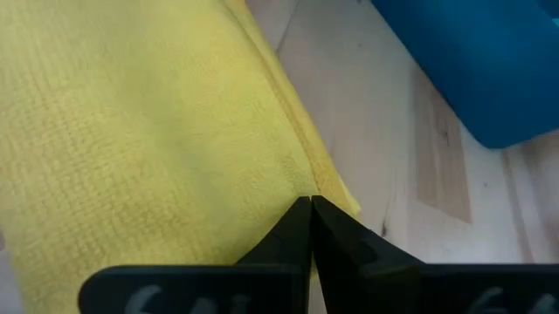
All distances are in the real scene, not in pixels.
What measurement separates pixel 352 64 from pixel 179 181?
0.394 feet

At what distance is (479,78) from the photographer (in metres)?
0.180

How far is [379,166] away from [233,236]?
0.258 feet

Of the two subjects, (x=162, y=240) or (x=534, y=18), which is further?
(x=534, y=18)

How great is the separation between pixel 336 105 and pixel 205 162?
7.5cm

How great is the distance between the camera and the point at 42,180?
3.18 inches

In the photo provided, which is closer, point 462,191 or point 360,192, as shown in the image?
point 360,192

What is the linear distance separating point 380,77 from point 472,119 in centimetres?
7.7

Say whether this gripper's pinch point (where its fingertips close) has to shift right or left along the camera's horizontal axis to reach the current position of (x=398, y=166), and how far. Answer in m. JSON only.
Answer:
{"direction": "right", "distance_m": 0.048}

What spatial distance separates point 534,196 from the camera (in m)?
0.176

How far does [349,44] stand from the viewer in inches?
6.78

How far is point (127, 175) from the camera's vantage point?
0.090 m

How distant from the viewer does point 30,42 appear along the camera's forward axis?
94 mm

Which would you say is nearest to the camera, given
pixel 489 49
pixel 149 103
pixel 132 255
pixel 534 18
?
pixel 132 255

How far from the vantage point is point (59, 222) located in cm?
7.8

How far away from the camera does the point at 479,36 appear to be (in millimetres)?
172

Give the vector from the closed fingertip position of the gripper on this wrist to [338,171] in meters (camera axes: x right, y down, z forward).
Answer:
(0.015, -0.014, 0.015)

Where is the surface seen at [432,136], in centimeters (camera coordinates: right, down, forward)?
(8.7, -1.4, 16.3)

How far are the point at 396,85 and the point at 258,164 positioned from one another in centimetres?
11.1

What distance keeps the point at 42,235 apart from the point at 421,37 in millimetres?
234

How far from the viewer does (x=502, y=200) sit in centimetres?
16.2

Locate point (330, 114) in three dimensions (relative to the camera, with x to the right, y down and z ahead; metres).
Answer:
(0.024, -0.022, 0.139)

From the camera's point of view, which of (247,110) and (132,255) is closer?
(132,255)

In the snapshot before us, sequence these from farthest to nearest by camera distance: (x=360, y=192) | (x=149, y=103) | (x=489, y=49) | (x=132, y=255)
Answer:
1. (x=489, y=49)
2. (x=360, y=192)
3. (x=149, y=103)
4. (x=132, y=255)

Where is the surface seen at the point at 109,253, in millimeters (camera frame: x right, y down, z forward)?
(-49, 27, 80)

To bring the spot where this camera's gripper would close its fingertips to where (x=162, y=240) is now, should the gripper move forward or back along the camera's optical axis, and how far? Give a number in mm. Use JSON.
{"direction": "back", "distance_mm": 23}

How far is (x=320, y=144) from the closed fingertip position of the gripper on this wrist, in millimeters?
30
